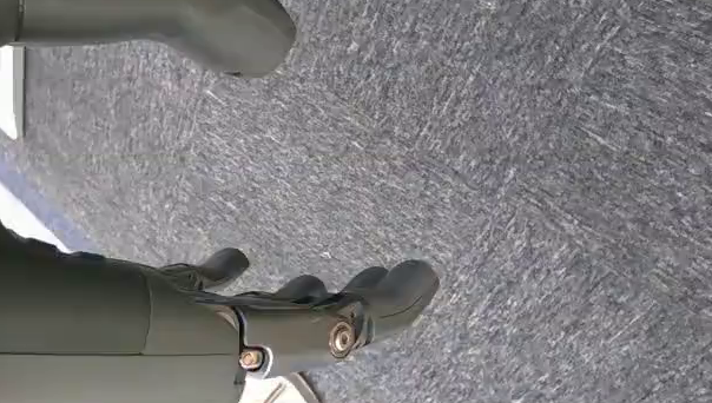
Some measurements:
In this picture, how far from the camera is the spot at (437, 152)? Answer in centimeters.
Approximately 69.6 cm.
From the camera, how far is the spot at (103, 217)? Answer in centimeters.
Maybe 112.6 cm.
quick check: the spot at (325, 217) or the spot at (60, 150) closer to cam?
That would be the spot at (325, 217).
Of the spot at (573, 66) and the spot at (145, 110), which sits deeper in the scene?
It's the spot at (145, 110).
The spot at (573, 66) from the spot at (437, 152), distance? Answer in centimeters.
Estimated: 19.2 cm.
